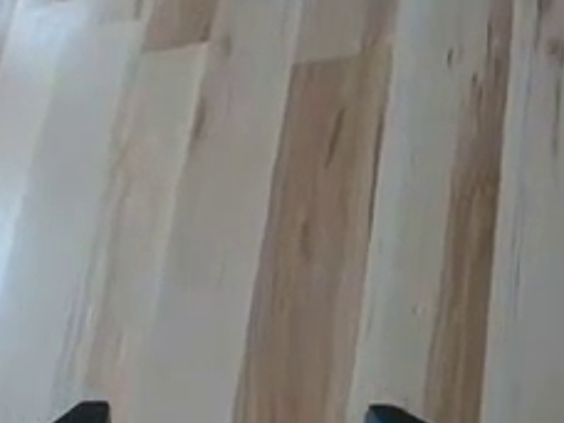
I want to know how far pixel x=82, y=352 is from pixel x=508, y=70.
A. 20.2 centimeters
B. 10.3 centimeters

A. 20.2 centimeters

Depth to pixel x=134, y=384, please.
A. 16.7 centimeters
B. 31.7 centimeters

B. 31.7 centimeters

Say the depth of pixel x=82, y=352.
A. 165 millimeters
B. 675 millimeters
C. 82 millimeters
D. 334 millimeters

D. 334 millimeters

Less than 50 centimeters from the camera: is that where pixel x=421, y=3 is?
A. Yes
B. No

A. Yes

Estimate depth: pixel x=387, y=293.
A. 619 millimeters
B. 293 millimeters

B. 293 millimeters

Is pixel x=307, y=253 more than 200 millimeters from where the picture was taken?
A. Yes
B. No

A. Yes

